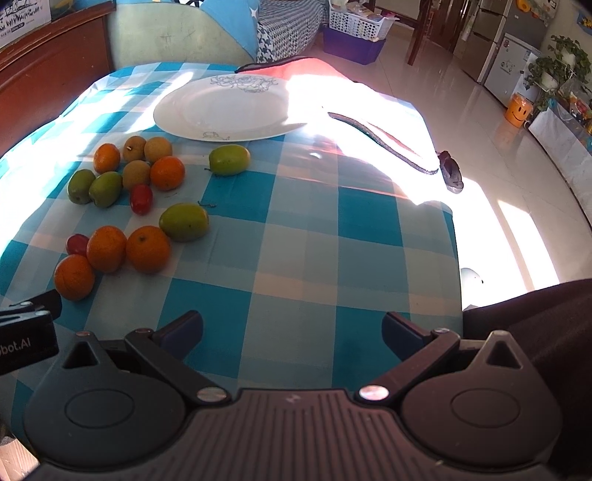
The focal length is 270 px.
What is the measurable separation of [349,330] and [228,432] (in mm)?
141

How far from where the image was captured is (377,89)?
48.96 inches

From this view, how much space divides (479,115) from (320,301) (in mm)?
2009

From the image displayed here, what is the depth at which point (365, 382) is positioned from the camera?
0.156 m

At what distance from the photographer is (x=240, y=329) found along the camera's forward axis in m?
0.165

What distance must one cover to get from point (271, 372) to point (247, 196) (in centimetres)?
14.0

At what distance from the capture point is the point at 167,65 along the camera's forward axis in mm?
408

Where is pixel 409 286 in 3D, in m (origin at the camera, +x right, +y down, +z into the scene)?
(0.090, 0.029, 0.198)

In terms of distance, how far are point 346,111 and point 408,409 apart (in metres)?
0.336

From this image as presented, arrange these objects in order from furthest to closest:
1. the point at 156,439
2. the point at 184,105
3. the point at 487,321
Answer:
the point at 184,105
the point at 487,321
the point at 156,439

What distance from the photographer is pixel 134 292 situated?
16.6 cm

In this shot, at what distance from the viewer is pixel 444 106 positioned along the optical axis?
4.358ft

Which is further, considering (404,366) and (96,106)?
(96,106)

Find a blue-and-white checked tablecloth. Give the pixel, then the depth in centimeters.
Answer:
[303,229], 21.3 centimeters

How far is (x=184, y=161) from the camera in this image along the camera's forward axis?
0.241 m

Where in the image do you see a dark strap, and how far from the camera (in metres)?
(384, 140), 0.295 metres

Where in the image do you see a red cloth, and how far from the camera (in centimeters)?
(306, 69), 36.6 centimeters

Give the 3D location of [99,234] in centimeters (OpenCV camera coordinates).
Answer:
(-13.2, -1.0, 15.6)

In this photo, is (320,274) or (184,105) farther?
(184,105)

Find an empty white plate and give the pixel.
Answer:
(229, 107)

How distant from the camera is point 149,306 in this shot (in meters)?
0.163
